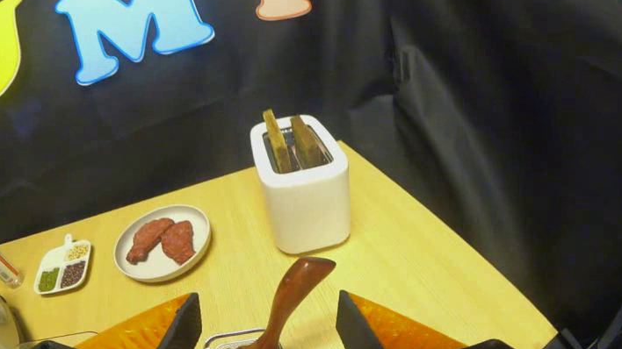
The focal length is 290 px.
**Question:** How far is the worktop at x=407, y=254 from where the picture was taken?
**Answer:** approx. 40.8 cm

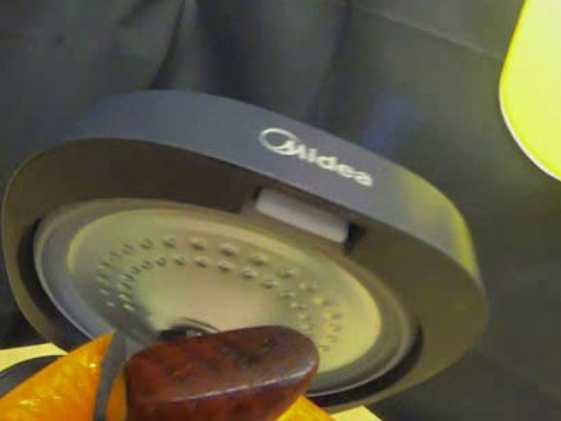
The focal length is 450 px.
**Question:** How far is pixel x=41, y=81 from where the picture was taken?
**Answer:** approx. 63.6 cm

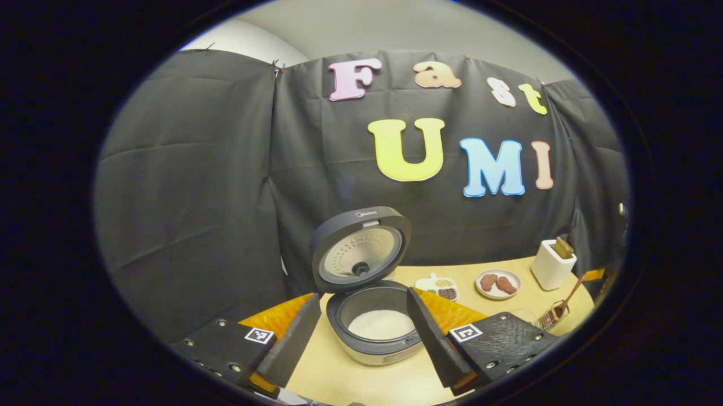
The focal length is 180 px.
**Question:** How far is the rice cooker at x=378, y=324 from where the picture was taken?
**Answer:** approx. 41.5 cm

